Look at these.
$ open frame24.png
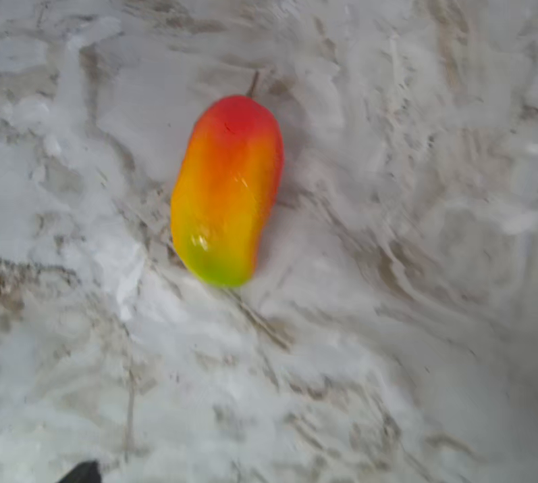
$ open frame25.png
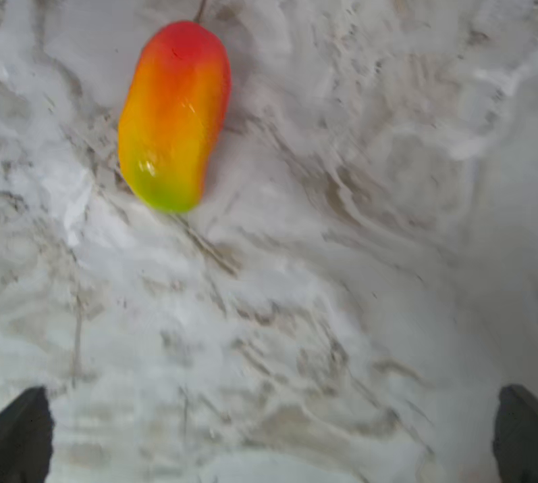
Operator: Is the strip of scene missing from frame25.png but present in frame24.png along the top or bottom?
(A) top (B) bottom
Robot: (A) top
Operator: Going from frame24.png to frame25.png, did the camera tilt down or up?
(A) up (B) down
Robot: (B) down
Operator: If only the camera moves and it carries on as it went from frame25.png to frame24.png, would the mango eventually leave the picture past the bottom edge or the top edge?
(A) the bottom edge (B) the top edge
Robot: (A) the bottom edge
